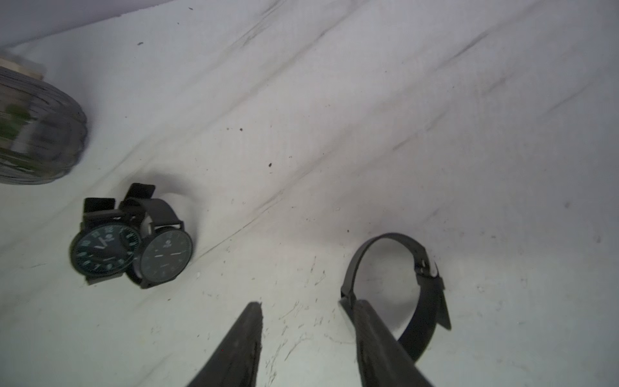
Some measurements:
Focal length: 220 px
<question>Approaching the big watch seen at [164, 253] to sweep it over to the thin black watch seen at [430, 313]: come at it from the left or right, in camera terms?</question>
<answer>left</answer>
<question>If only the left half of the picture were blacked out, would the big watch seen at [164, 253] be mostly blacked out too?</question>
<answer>yes</answer>
